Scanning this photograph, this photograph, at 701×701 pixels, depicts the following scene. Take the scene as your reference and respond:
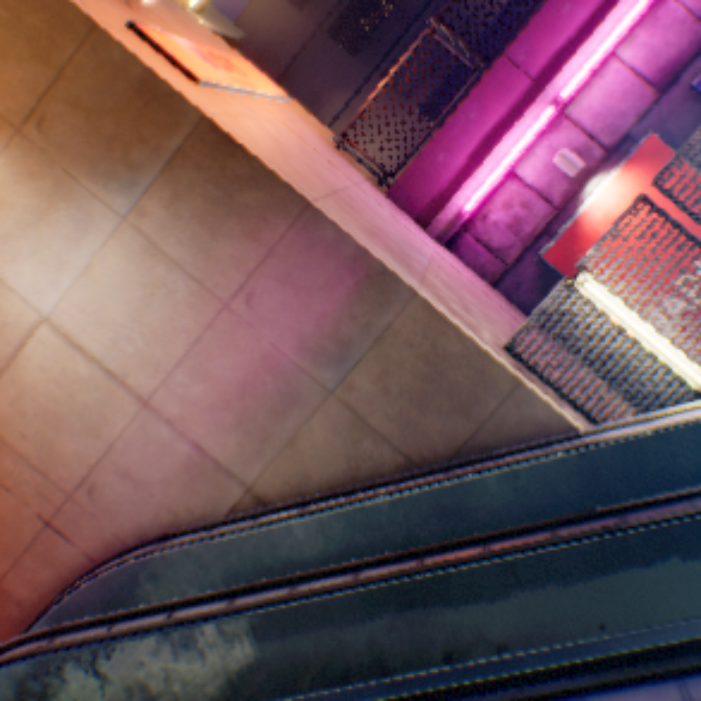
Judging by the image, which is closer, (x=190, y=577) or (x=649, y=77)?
(x=190, y=577)

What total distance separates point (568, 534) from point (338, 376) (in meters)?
3.32

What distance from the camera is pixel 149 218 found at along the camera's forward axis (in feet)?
28.1

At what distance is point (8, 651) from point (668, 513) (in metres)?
5.84

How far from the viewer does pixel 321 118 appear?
106 feet

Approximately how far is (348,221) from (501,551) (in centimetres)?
410

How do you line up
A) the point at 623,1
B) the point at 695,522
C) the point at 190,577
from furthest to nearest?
the point at 623,1 > the point at 190,577 > the point at 695,522

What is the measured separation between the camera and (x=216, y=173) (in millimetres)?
8299

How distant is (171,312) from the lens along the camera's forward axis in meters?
8.82

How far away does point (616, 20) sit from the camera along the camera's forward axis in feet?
35.2

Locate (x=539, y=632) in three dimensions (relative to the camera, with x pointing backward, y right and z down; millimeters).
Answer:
(-6412, 1527, 2164)

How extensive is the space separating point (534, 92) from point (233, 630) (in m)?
8.71

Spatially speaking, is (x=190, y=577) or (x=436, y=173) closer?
(x=190, y=577)

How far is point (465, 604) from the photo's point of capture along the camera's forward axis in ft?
21.2

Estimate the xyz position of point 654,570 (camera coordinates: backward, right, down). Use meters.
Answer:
(-6.12, 2.37, 1.65)

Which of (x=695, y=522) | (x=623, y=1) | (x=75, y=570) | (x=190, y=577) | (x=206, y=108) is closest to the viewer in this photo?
(x=695, y=522)

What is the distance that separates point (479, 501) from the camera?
8.30 metres

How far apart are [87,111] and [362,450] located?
484 centimetres

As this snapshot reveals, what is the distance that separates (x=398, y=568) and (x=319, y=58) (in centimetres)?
2882

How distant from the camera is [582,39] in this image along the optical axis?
11.1 meters

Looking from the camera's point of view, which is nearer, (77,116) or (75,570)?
(77,116)

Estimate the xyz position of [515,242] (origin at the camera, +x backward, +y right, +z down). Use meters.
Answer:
(-12.09, 2.70, -1.80)

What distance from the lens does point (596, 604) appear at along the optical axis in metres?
6.27
